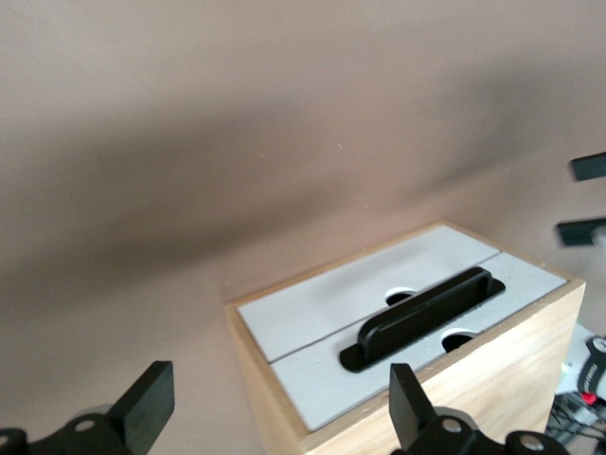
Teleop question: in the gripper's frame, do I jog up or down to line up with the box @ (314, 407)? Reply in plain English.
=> In the tool frame, the vertical direction toward the box @ (314, 407) is down.
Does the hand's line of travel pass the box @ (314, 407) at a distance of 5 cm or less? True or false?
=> False
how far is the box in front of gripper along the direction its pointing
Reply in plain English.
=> Depth-wise, along the approach, the box lies in front of the fingers by 11.9 cm.
